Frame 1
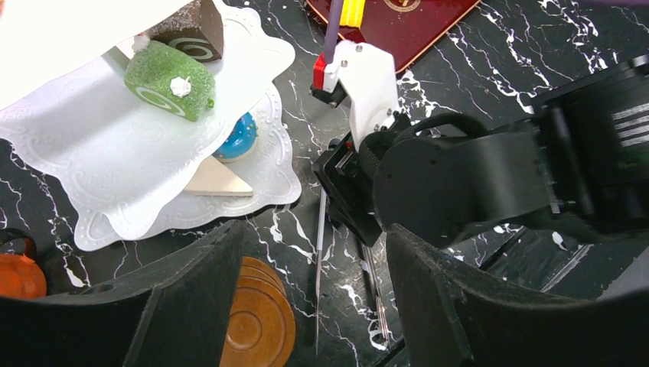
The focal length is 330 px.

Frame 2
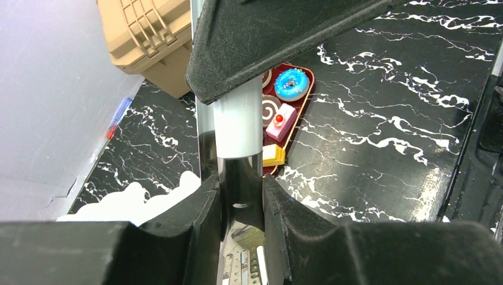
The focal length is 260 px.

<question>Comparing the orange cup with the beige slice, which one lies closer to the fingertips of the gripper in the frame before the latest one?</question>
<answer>beige slice</answer>
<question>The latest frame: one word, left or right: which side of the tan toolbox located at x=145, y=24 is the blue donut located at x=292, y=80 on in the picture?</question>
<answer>right</answer>
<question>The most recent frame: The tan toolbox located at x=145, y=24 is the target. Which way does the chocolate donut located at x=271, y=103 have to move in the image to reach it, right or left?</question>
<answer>left</answer>
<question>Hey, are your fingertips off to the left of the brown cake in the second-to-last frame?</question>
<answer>No.</answer>
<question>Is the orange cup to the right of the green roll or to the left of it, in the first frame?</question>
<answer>left</answer>
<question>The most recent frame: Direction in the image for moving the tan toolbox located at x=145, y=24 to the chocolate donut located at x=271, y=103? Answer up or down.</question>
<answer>down</answer>
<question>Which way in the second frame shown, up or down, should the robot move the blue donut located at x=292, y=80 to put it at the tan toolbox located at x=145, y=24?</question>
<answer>up</answer>
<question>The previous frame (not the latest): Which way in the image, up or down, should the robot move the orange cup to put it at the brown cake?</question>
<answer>up</answer>
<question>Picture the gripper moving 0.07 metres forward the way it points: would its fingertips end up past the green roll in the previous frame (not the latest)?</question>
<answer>No.</answer>
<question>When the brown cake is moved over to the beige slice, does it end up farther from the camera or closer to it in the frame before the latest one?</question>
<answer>farther</answer>
